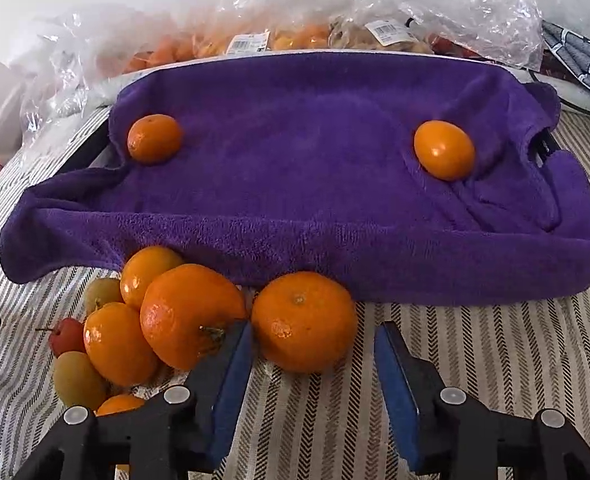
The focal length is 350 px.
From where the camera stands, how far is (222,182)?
211mm

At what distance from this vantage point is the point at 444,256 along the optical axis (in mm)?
123

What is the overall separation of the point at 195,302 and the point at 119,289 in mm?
58

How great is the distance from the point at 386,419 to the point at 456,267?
0.064 metres

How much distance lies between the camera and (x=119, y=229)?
15.6cm

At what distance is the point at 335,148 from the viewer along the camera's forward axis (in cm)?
21.7

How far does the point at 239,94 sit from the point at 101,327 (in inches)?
9.17

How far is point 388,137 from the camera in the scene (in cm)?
21.4

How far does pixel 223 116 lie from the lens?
0.885 ft

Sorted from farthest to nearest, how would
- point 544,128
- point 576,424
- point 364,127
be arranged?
point 364,127
point 544,128
point 576,424

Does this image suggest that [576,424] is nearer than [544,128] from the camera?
Yes

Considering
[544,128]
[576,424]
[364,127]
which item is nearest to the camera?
[576,424]

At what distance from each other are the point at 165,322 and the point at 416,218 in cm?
12.7

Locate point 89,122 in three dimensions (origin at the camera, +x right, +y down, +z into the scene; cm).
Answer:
(-24.4, -13.7, 34.0)

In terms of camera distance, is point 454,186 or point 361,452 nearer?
point 361,452

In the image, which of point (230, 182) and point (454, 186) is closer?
point (454, 186)

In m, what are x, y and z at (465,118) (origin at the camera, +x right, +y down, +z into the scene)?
(0.123, -0.089, 0.218)

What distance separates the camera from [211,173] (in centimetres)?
21.8

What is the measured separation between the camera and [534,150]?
0.165 m

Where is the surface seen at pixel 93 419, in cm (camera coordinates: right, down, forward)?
(-4.9, 4.3, 6.5)

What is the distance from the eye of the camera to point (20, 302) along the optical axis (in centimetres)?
17.5

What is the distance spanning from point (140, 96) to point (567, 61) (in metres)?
0.410

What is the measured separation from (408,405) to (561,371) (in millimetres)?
95
